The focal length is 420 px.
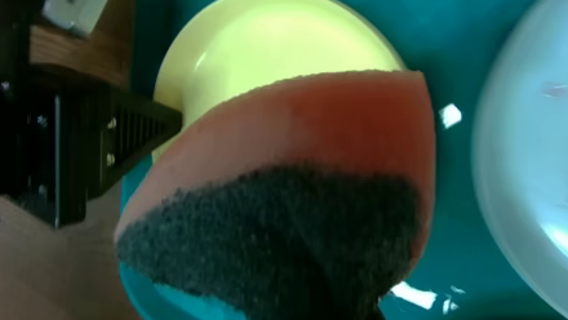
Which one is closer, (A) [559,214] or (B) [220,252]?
(B) [220,252]

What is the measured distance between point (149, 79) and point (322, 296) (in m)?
0.25

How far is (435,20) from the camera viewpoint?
0.20 metres

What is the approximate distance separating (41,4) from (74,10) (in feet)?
0.04

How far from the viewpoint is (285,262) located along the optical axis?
69 millimetres

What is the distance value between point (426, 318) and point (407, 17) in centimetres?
16.6

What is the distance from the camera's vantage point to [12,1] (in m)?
0.19

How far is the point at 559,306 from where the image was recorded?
177 mm

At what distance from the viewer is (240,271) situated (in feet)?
0.23

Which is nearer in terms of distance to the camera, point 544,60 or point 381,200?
point 381,200

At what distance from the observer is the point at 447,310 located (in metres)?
0.23

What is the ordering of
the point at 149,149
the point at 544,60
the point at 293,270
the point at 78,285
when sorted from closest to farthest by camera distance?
the point at 293,270, the point at 544,60, the point at 149,149, the point at 78,285

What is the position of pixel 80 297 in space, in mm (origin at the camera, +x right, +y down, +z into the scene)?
(-187, 127, 412)

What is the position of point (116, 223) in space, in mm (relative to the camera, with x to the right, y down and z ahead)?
(-136, 52, 360)

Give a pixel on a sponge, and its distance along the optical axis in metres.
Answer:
(289, 180), 0.070 metres

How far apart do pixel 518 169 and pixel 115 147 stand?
0.656 feet

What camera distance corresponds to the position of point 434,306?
23.1cm

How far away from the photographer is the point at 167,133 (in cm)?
27.2
